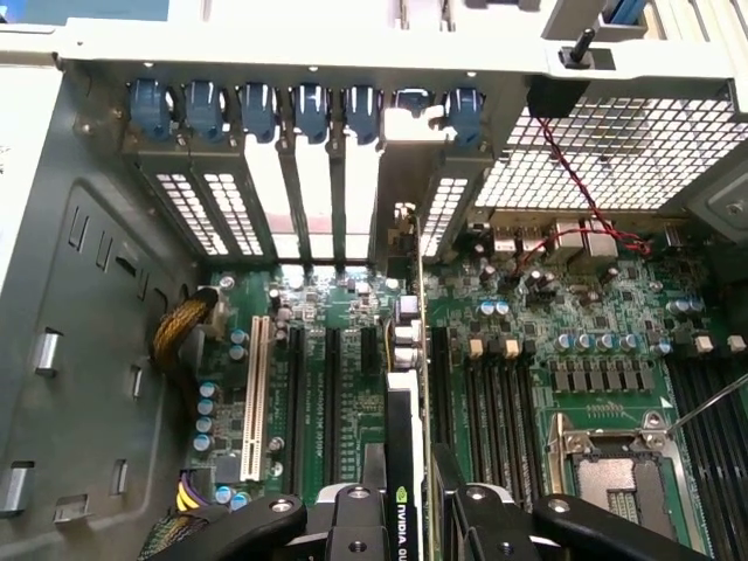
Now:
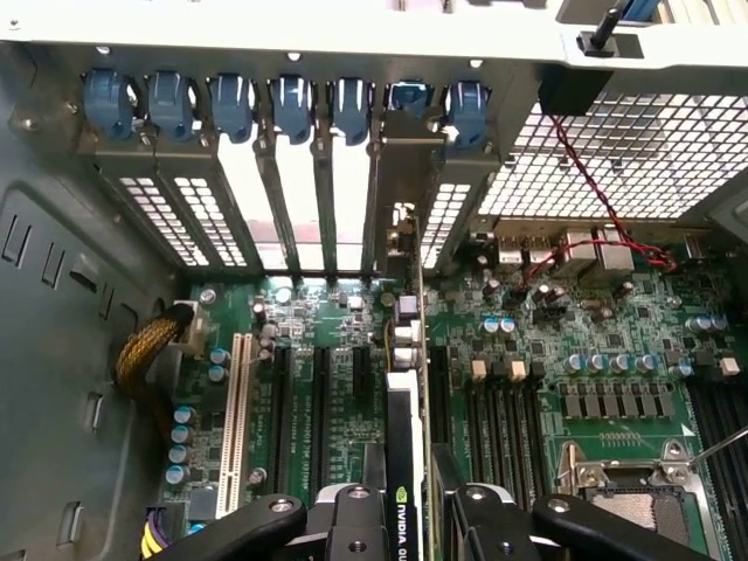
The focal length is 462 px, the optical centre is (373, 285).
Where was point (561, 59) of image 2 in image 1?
[544, 70]
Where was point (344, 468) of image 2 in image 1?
[354, 437]
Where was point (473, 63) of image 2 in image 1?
[469, 74]
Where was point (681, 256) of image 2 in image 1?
[662, 244]
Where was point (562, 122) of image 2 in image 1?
[549, 123]
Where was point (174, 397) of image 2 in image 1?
[198, 375]
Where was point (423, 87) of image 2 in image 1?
[426, 93]
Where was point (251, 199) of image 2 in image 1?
[271, 193]
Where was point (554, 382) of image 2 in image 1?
[545, 360]
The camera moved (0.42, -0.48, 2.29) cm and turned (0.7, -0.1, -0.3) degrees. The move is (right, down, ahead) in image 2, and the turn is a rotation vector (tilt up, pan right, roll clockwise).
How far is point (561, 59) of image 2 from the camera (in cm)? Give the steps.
Same point in image 1: (544, 70)
Lens distortion: small
With the camera's turn undone = (544, 70) rotated by (-0.7, 0.1, 0.3) degrees = (545, 78)
Shift in y = 78 − 59 = 19 px
Pixels from centre = 78 − 285 = -207 px
Depth = (focal length × move down − pixels from centre × move ahead) ÷ shift = (462 × (-0.48) − (-207) × 2.29) ÷ 19 = (-221.76 − (-474.03)) ÷ 19 = 252.27 ÷ 19 = 13.3 cm
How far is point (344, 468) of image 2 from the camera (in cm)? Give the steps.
Same point in image 1: (354, 437)
Lens distortion: small
With the camera's turn undone = (354, 437) rotated by (-0.7, 0.1, 0.3) degrees = (354, 443)
Shift in y = 443 − 468 = -25 px
Pixels from centre = 443 − 285 = 158 px
Depth = (focal length × move down − pixels from centre × move ahead) ÷ shift = (462 × (-0.48) − 158 × 2.29) ÷ (-25) = (-221.76 − 361.82) ÷ (-25) = -583.58 ÷ (-25) = 23.3 cm
